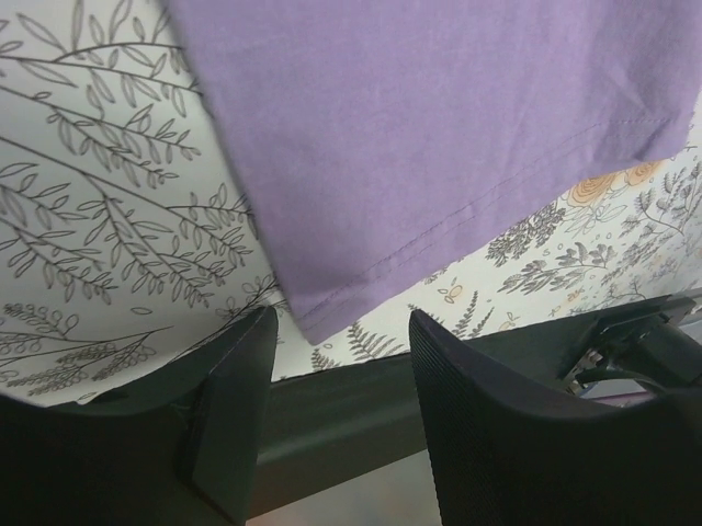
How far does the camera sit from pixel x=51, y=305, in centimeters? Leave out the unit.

10.9

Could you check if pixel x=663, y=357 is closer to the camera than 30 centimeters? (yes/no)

No

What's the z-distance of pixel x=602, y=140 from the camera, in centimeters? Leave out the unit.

18.2

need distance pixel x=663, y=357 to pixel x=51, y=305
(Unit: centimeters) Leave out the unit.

45.4

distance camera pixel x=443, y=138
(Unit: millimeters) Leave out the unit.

137

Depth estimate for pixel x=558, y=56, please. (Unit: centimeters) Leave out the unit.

14.1

